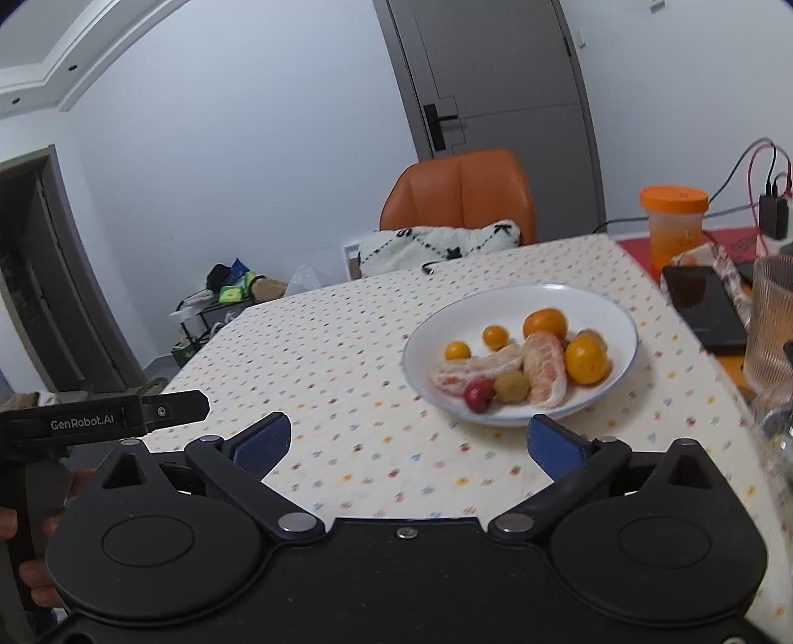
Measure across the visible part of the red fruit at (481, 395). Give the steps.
Physical size ≈ 2.5 cm
Edge pixels: (463, 395), (495, 395)
Apparent size = 495 - 463 = 32 px
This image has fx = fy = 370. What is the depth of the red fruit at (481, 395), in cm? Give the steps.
Depth = focal length * physical size / apparent size = 370 * 2.5 / 32 = 28.9 cm
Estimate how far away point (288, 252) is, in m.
1.968
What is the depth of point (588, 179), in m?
1.594
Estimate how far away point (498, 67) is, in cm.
139.1
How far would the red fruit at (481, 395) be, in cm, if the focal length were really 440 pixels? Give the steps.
Depth = focal length * physical size / apparent size = 440 * 2.5 / 32 = 34.4 cm
